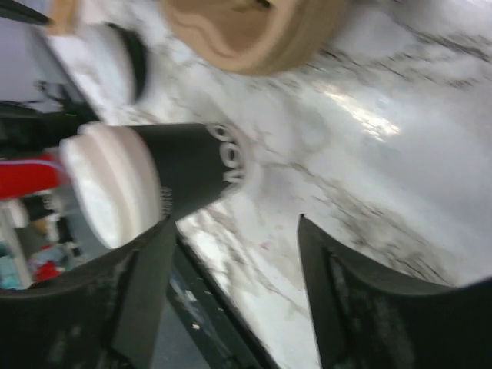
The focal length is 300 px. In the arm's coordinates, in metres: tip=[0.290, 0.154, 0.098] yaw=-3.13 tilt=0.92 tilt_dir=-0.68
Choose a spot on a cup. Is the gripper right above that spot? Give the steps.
Cup: pixel (135, 174)
Where the gripper would land: (329, 184)
Offset right in the picture ≈ -0.068 m
Offset up in the picture ≈ 0.016 m
Picture right, in the arm's axes = (cos(yaw), sin(yaw)) = (cos(-3.13), sin(-3.13)) = (-1.000, -0.012)
Picture up, in the arm's axes = (-sin(yaw), cos(yaw)) = (0.012, -1.000)
Move = offset right · picture right + offset up · picture up = -0.068 · (-1.000, -0.012) + 0.016 · (0.012, -1.000) = (0.068, -0.015) m
Target = tip + move = (0.290, 0.154) + (0.068, -0.015) = (0.358, 0.139) m
Distance to move = √(0.068² + (-0.015)²) = 0.070 m
Lined up (within 0.02 m)? 0.070 ≥ 0.02, so no
